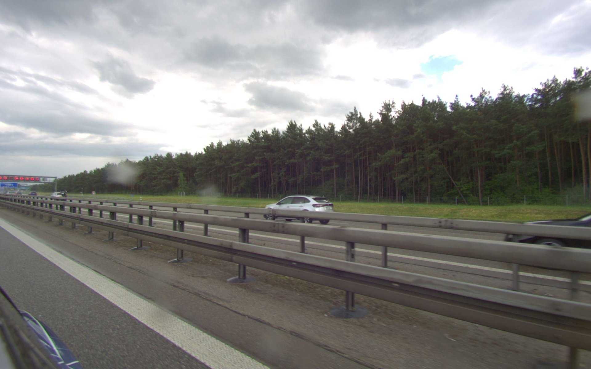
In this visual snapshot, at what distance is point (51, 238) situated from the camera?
9359 millimetres

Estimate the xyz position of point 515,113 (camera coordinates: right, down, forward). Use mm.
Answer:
(25764, -7830, 35180)

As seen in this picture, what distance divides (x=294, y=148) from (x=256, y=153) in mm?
9242

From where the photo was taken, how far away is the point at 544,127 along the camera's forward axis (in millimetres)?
39113

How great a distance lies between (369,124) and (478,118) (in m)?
16.4

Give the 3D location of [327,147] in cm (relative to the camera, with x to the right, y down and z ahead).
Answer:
(622, -594, 5219)

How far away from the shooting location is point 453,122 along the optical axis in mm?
41193

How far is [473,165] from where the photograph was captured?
39.3 metres

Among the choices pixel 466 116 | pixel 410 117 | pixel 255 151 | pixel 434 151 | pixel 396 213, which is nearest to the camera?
pixel 396 213

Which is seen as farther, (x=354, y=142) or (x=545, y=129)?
(x=354, y=142)

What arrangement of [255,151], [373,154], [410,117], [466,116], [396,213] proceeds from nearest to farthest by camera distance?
[396,213], [466,116], [410,117], [373,154], [255,151]

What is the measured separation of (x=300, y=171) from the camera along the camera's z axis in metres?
72.2

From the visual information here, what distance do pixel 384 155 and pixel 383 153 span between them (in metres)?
4.39

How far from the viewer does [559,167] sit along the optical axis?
39567 millimetres

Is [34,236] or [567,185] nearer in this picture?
[34,236]

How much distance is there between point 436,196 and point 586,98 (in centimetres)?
1875

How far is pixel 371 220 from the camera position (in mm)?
5800

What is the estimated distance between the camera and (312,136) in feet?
191

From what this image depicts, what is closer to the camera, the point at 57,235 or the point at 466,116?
the point at 57,235

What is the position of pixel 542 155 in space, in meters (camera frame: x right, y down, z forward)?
(32.93, -3.60, 40.13)

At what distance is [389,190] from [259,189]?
29148 mm

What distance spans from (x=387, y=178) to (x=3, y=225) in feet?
160

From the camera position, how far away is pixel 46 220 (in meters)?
15.4
